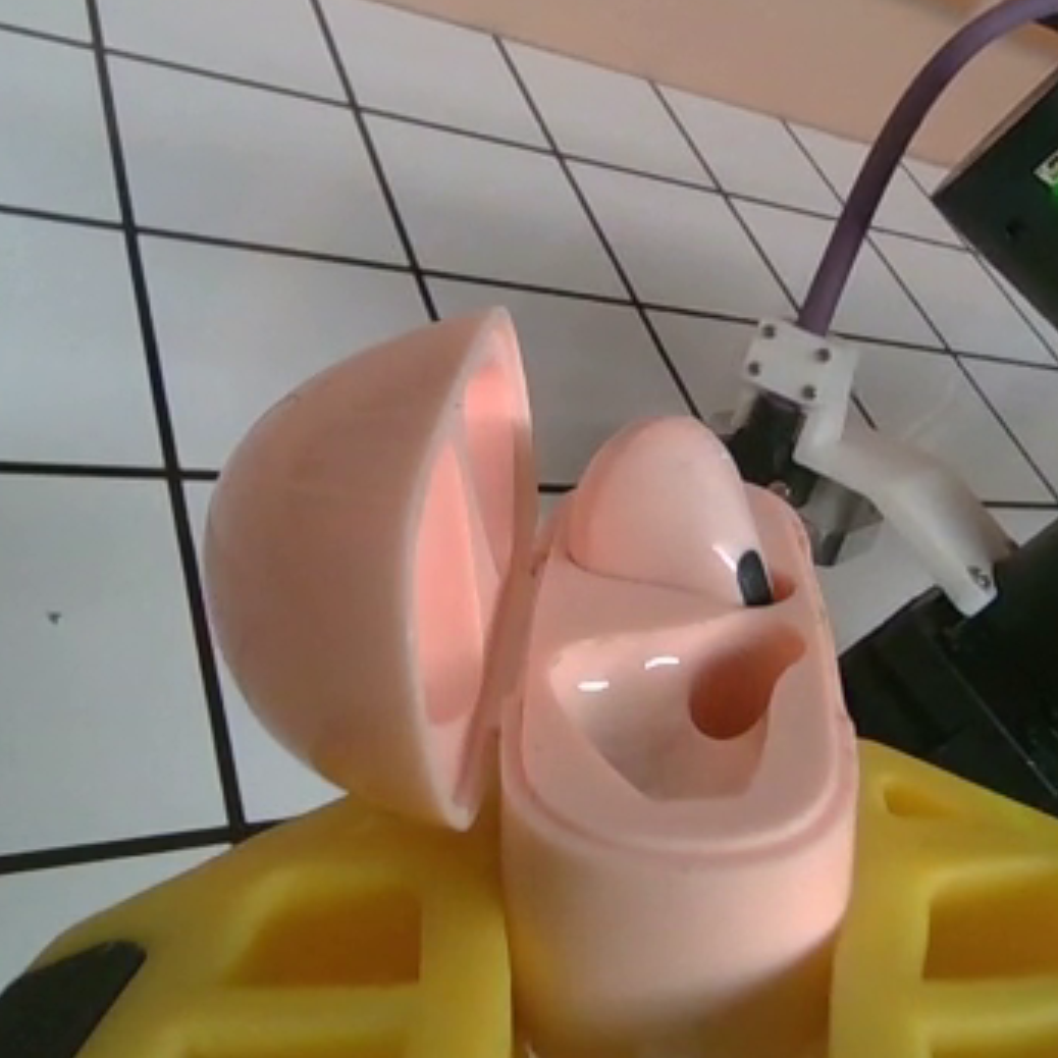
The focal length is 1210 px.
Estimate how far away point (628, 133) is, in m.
0.607
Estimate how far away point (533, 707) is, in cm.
6.9
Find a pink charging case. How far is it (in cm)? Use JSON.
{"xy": [460, 658], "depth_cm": 6.9}
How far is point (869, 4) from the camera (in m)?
0.692
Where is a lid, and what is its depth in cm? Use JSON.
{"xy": [371, 527], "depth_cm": 6.3}
